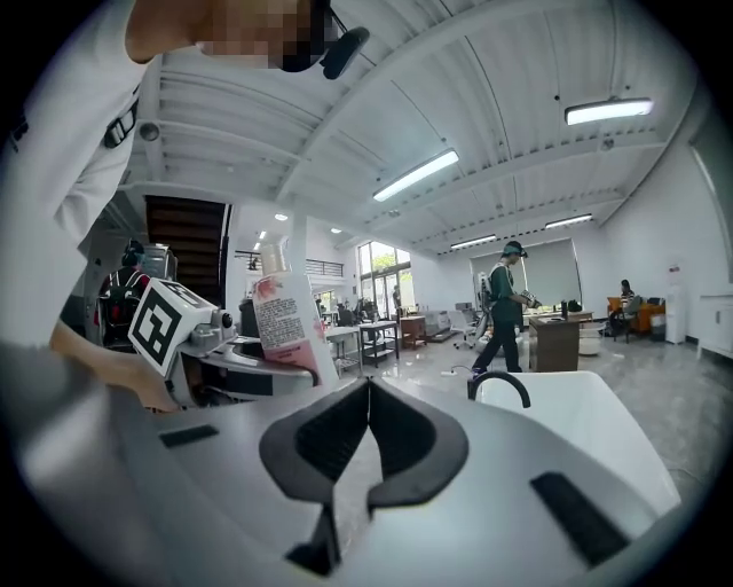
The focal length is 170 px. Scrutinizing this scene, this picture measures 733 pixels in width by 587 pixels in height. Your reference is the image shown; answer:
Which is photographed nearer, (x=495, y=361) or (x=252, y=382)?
(x=252, y=382)

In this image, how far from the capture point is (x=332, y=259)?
570.5 centimetres

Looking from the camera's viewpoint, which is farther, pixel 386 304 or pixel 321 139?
pixel 386 304

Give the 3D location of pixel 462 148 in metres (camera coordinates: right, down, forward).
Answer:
(1.184, -1.856, 1.682)

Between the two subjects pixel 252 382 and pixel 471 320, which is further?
pixel 471 320

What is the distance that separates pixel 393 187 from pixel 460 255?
13.305 ft

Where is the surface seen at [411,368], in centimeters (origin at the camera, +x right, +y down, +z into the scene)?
(74.1, 135.2, 288.7)

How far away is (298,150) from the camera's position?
5.416 ft

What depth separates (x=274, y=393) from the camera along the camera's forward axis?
0.127 meters

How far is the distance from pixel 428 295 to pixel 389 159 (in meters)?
4.333

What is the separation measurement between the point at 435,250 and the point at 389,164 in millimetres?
3747

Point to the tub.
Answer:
(577, 429)

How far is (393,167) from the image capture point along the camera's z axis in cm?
211.0

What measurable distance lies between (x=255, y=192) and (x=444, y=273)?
5.314 meters

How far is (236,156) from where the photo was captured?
1.460m

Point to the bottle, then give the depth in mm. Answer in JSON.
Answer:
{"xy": [285, 321], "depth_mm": 159}

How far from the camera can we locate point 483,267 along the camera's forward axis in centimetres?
499.5

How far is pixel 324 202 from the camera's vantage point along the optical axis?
281.3cm

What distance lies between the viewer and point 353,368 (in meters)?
3.042
